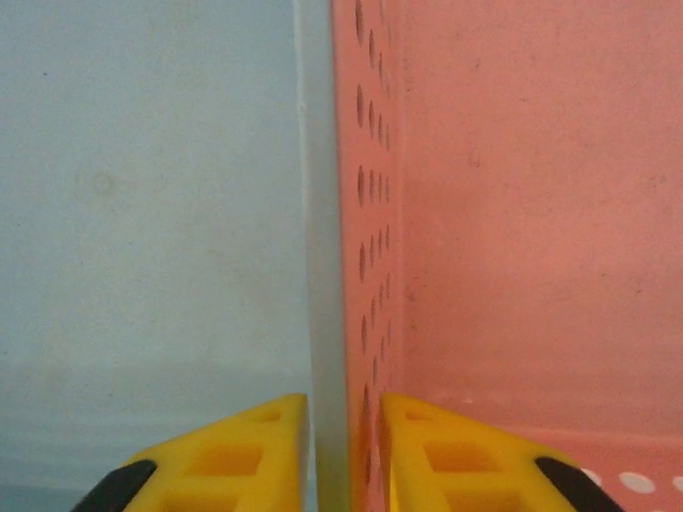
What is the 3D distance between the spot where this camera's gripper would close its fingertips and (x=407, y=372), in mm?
65

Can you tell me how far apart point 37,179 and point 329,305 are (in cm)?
15.7

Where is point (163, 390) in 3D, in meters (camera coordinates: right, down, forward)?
(-0.070, 0.054, 0.169)

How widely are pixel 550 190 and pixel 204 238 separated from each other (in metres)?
0.12

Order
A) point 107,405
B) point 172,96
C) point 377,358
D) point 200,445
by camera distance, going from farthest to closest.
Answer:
1. point 107,405
2. point 172,96
3. point 377,358
4. point 200,445

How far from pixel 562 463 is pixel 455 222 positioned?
91mm

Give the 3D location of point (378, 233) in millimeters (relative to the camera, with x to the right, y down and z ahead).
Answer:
(10, -6, 97)

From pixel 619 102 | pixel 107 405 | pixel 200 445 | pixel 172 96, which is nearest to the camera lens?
pixel 200 445

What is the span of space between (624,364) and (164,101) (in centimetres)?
18.4

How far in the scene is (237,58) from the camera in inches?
5.63

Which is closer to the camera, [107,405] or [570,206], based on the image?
[570,206]

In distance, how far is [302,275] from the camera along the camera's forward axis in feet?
0.50

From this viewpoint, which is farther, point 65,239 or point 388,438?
point 65,239

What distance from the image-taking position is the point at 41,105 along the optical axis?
0.523 ft

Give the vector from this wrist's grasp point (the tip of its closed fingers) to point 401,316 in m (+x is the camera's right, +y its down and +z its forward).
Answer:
(0.022, -0.014, 0.055)

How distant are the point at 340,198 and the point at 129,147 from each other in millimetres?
123

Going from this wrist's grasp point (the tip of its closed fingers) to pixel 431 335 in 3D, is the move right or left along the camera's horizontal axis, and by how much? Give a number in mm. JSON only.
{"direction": "right", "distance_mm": 32}

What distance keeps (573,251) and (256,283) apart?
11.0 cm

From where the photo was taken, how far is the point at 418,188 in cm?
14.2

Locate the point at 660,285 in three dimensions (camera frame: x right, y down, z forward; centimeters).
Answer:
(10.5, 0.9, 13.5)

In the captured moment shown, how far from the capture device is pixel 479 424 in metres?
0.07

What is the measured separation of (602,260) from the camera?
0.14 m

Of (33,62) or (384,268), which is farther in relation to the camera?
(33,62)

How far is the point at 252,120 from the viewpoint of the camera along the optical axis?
0.477 feet

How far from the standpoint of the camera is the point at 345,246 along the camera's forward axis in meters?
0.07

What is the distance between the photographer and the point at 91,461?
7.14 inches

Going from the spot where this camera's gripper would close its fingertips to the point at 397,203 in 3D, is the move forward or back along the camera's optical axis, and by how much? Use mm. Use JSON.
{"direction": "forward", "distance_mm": 39}
